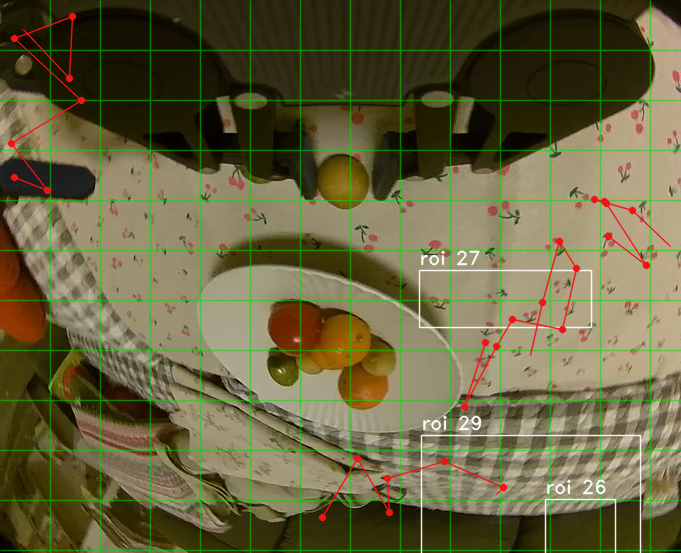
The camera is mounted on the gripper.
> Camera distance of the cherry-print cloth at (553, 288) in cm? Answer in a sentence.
The depth is 17.0 centimetres.
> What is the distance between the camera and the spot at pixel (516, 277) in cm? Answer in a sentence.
It's roughly 17.2 centimetres from the lens.
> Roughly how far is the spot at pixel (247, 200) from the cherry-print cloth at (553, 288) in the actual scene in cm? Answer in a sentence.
It comes to 20.5 centimetres.
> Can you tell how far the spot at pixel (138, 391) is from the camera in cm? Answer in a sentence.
I'd say 48.6 centimetres.
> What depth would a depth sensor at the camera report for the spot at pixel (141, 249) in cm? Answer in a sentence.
I'd say 25.6 centimetres.
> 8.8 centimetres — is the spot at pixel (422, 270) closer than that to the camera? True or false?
False
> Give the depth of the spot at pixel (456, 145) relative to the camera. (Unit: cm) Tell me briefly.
Depth: 8.9 centimetres.
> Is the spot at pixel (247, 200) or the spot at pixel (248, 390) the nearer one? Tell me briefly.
Going with the spot at pixel (247, 200).
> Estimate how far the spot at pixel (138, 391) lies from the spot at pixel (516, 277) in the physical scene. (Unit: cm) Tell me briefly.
About 64.1 centimetres, straight-line.
